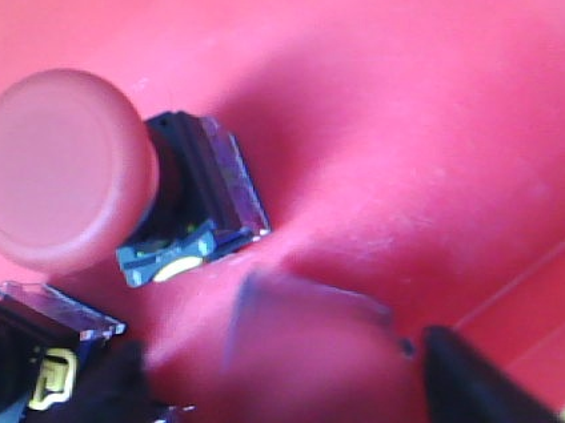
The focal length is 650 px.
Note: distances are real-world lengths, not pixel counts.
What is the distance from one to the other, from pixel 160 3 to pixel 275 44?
0.041 metres

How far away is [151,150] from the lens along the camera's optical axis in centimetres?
12.4

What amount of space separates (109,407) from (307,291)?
0.099 m

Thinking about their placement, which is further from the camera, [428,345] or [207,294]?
[207,294]

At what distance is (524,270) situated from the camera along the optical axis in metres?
0.170

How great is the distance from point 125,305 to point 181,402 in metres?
0.034

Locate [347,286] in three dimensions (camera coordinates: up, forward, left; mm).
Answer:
(-21, 182, -18)

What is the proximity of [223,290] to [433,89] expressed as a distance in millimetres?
82

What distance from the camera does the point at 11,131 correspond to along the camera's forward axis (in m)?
0.125

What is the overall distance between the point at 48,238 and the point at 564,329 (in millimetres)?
107

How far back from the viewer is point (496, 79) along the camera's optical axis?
6.90 inches

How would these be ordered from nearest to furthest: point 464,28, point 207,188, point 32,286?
point 207,188
point 464,28
point 32,286

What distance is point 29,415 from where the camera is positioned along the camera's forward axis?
16.8 centimetres

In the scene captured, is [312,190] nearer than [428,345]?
No

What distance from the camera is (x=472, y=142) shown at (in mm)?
176

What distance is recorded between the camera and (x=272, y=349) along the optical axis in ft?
0.548

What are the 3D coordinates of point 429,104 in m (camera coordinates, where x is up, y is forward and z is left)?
(0.029, 0.180, -0.040)

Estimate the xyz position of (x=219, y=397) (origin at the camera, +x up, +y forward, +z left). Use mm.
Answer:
(-53, 189, 18)

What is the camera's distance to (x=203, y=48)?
19.9 cm

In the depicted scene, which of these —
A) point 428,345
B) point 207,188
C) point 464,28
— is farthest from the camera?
point 464,28

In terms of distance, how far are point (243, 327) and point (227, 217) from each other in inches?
1.47

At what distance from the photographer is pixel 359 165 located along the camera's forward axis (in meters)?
0.184

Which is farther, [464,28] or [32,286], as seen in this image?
[32,286]
